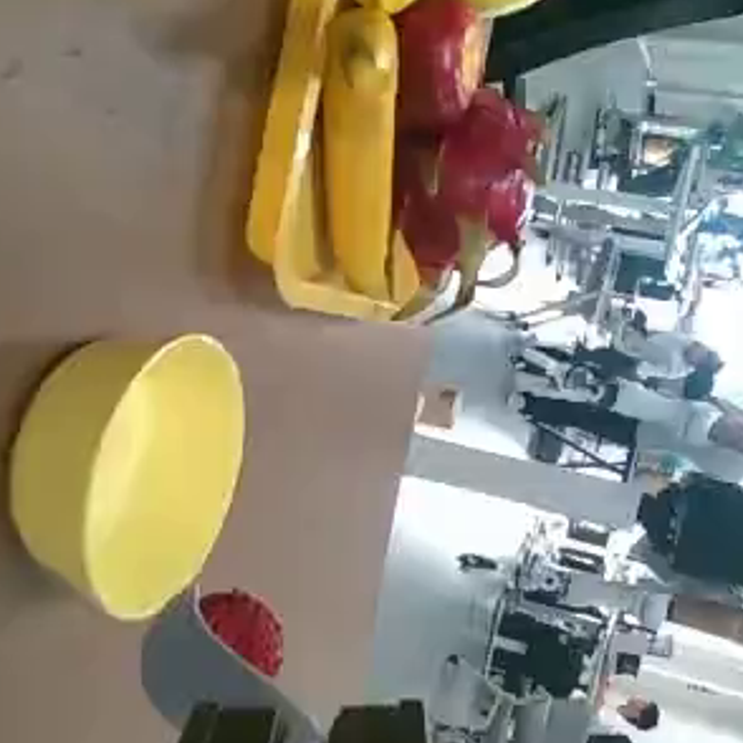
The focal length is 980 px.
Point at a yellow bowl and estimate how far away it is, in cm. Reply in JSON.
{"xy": [130, 473], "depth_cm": 44.4}
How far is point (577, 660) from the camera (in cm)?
554.5
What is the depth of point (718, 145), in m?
5.724
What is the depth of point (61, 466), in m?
0.353
